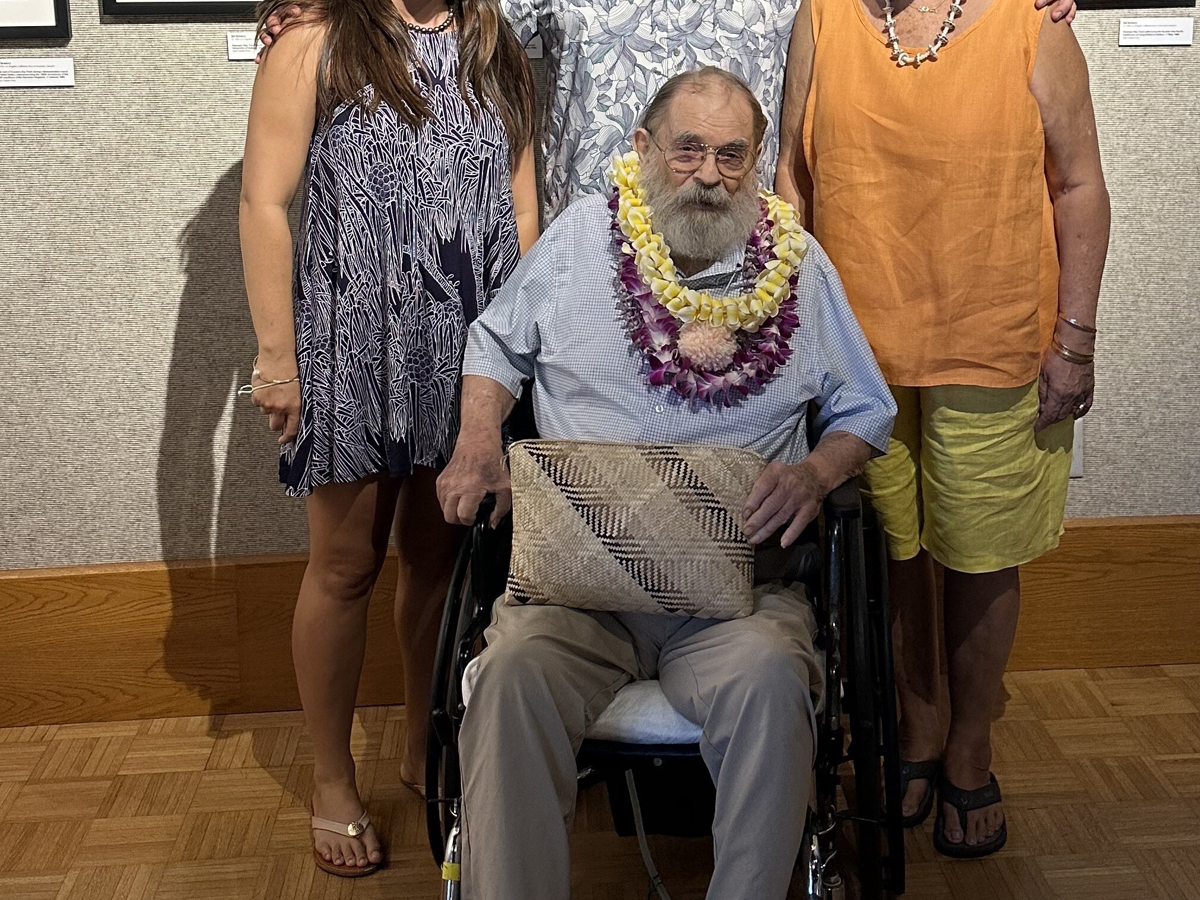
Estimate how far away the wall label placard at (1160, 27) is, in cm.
373.4
